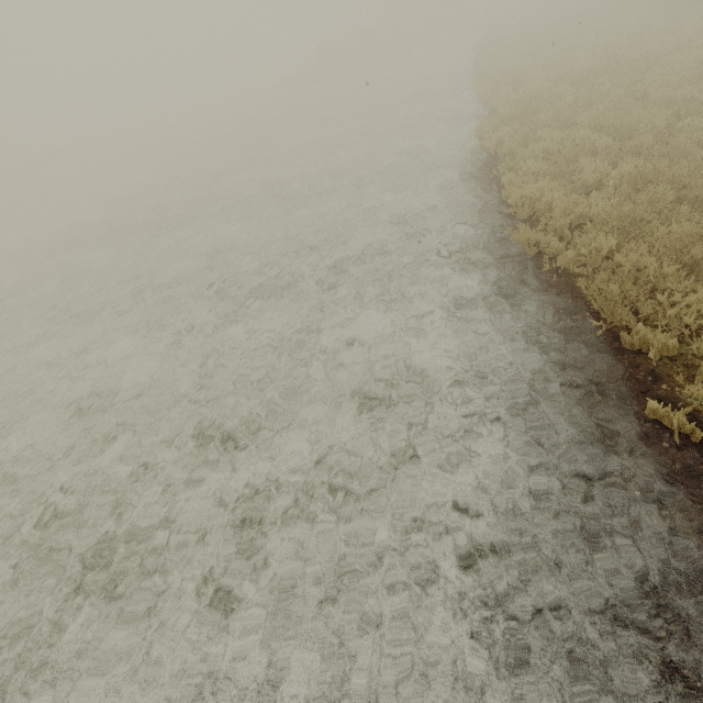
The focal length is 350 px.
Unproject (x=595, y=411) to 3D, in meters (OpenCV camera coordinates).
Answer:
(2.56, 0.63, 3.69)

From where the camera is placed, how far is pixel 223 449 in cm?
476

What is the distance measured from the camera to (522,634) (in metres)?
2.71

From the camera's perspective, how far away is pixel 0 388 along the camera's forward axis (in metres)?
7.41

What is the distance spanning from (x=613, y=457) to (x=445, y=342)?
2.37m

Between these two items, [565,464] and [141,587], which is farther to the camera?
[141,587]

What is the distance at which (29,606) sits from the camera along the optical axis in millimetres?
3926

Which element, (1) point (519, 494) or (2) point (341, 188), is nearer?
(1) point (519, 494)

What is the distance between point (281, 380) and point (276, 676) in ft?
11.1

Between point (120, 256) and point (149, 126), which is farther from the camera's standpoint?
point (149, 126)

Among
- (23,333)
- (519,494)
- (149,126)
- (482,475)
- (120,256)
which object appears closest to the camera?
(519,494)

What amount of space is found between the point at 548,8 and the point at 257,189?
29.8 m

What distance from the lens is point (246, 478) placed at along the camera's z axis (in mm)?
4352

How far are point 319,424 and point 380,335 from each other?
1758 mm

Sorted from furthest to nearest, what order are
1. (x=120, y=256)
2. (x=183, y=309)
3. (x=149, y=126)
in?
(x=149, y=126)
(x=120, y=256)
(x=183, y=309)

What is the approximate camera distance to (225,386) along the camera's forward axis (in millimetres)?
5648

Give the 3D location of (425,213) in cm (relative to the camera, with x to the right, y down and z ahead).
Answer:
(171, -319, 812)

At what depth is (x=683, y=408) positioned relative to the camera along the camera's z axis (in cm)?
343

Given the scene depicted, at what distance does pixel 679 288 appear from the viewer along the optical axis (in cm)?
401

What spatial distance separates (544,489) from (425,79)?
25.6m

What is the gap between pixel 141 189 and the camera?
1858cm

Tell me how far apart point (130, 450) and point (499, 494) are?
5030 millimetres

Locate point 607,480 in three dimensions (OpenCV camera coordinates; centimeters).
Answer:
(235, 118, 322)
